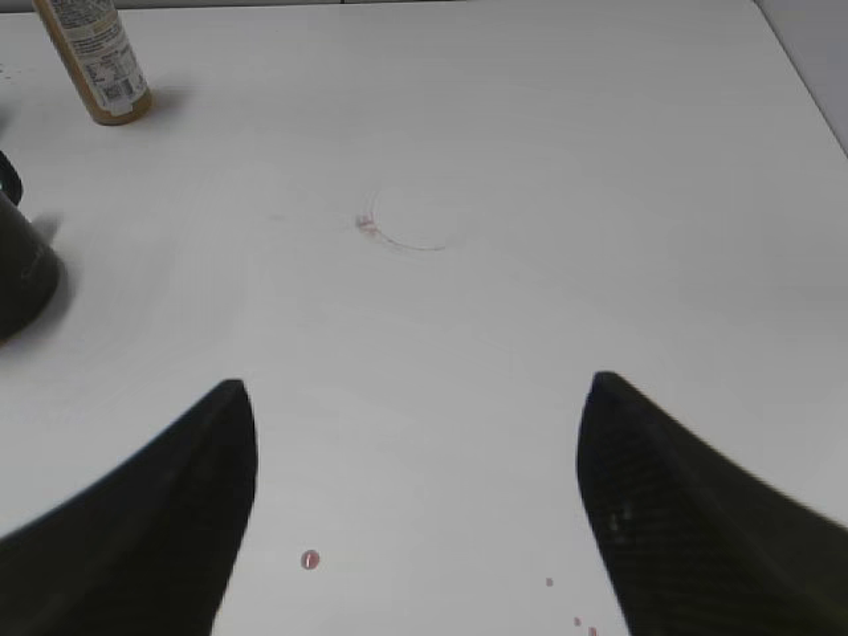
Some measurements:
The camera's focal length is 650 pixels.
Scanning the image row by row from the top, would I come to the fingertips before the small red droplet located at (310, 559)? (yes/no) Yes.
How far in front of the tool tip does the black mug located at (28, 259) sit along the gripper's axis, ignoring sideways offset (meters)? Approximately 0.266 meters.
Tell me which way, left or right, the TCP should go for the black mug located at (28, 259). left
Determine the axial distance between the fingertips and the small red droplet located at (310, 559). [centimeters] 13.3 centimeters in the pointing direction.
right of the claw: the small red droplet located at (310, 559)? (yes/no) No
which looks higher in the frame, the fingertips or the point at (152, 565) In the frame, the fingertips appear higher than the point at (152, 565).
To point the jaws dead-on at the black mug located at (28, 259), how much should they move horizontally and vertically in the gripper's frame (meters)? Shift 0.226 meters to the left and 0.068 meters down.
